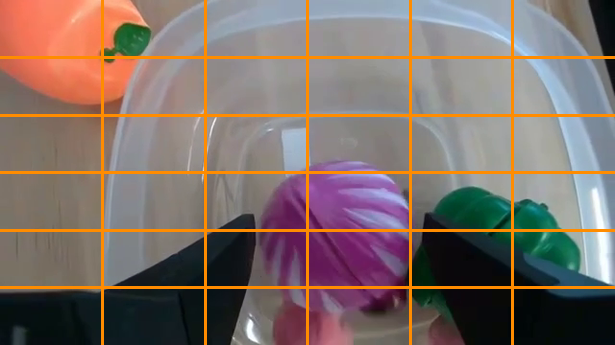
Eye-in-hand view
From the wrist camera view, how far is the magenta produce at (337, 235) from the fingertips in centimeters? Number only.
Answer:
3.3
